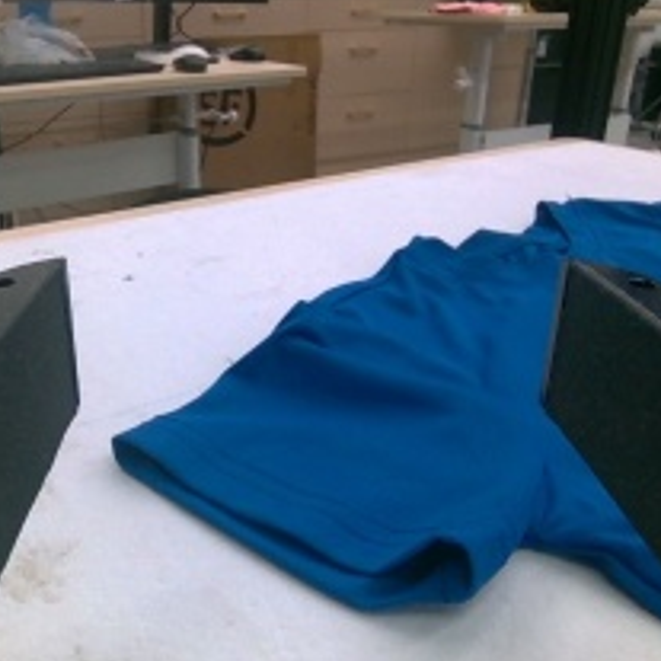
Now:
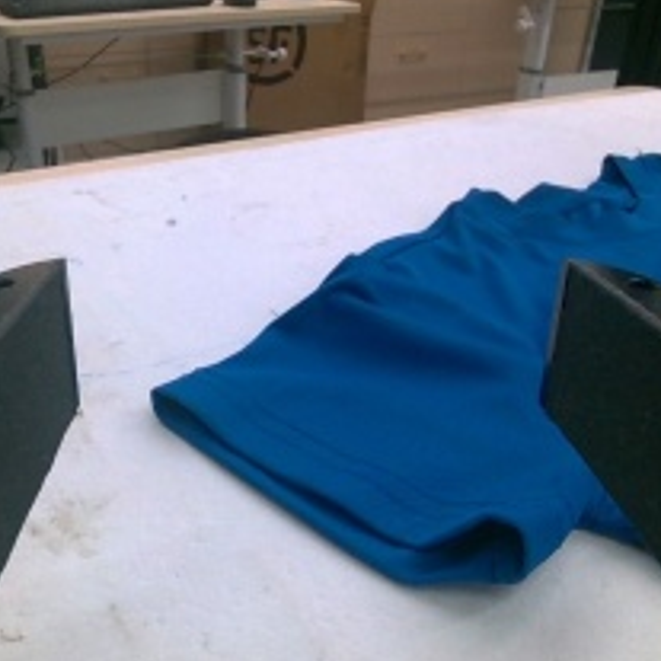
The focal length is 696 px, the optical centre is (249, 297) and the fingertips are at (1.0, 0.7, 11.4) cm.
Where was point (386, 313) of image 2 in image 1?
[337, 355]
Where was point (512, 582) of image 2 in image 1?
[462, 601]
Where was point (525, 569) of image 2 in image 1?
[473, 588]
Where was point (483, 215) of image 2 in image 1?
[427, 261]
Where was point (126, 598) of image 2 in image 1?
[91, 640]
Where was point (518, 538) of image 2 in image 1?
[466, 558]
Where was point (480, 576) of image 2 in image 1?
[432, 597]
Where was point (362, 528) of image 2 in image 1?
[319, 559]
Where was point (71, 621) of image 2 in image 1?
out of view
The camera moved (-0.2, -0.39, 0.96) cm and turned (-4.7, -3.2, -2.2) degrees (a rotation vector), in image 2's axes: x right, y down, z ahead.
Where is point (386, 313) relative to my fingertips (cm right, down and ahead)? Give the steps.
Match in image 1: (337, 355)
Lens distortion: small
Corrected for the turn = (337, 355) rotated by (4.7, 3.2, 2.2) degrees = (375, 302)
Shift in x = 375 − 386 = -11 px
Pixels from centre = 375 − 249 = 126 px
Depth = (focal length × move right − pixels from centre × move ahead) ÷ shift = (696 × (-0.2) − 126 × 0.96) ÷ (-11) = (-139.2 − 120.96) ÷ (-11) = -260.16 ÷ (-11) = 23.7 cm
Right of the camera = (x − centre x) × depth ÷ focal length = (386 − 249) × 23.7 ÷ 696 = 4.7 cm
Down from the camera = (y − centre y) × depth ÷ focal length = (313 − 297) × 23.7 ÷ 696 = 0.5 cm
Offset = (right, down, depth) − fingertips = (4.7, 0.5, 23.7) − (1.0, 0.7, 11.4) = (3.7, -0.2, 12.3) cm
Between the fingers? no
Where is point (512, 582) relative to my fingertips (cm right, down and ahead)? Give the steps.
Match in image 1: (462, 601)
Lens distortion: small
Corrected for the turn = (462, 601) rotated by (4.7, 3.2, 2.2) degrees = (487, 548)
Shift in y = 548 − 582 = -34 px
Pixels from centre = 548 − 297 = 251 px
Depth = (focal length × move down − pixels from centre × move ahead) ÷ shift = (696 × (-0.39) − 251 × 0.96) ÷ (-34) = (-271.44 − 240.96) ÷ (-34) = -512.4 ÷ (-34) = 15.1 cm
Right of the camera ≈ 5.8 cm
Down from the camera ≈ 6.3 cm
Offset = (right, down, depth) − fingertips = (5.8, 6.3, 15.1) − (1.0, 0.7, 11.4) = (4.8, 5.6, 3.7) cm
Between the fingers? no
